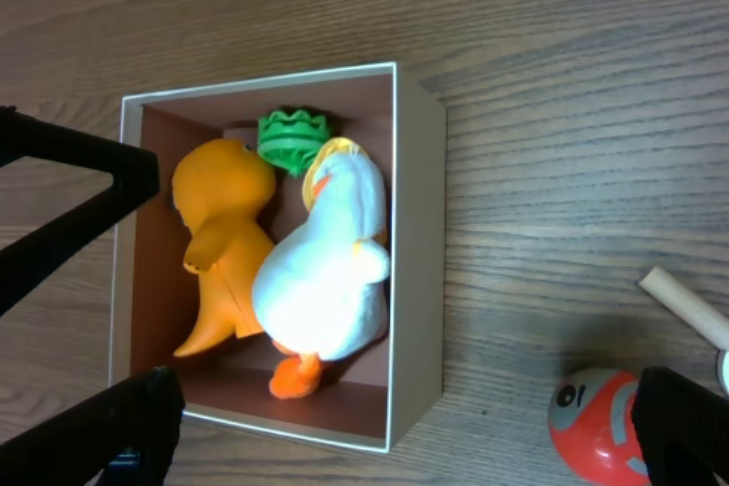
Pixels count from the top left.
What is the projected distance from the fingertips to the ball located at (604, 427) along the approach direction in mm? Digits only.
91

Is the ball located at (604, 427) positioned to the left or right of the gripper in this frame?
right

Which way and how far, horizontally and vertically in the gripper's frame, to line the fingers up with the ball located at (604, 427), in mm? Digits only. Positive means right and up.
95, -110

